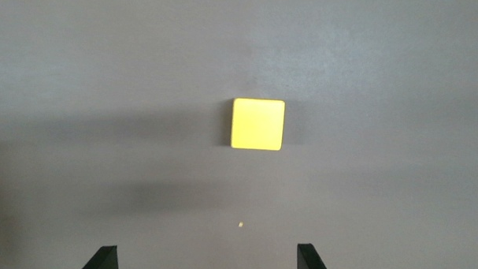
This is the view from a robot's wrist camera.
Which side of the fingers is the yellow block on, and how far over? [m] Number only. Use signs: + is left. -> -0.042
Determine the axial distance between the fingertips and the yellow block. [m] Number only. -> 0.137
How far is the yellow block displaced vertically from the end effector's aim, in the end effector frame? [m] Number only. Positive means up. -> 0.065
